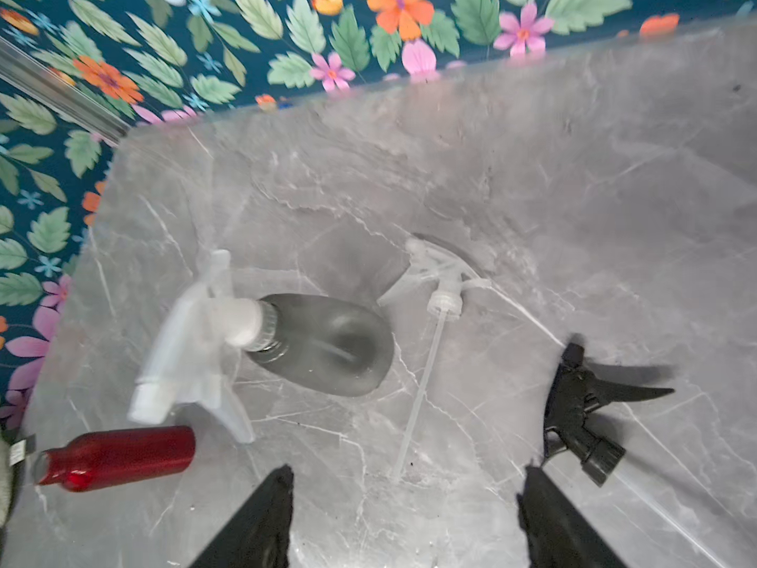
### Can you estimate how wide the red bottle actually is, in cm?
5.1 cm

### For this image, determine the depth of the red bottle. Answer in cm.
33.2 cm

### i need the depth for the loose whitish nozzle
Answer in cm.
33.0 cm

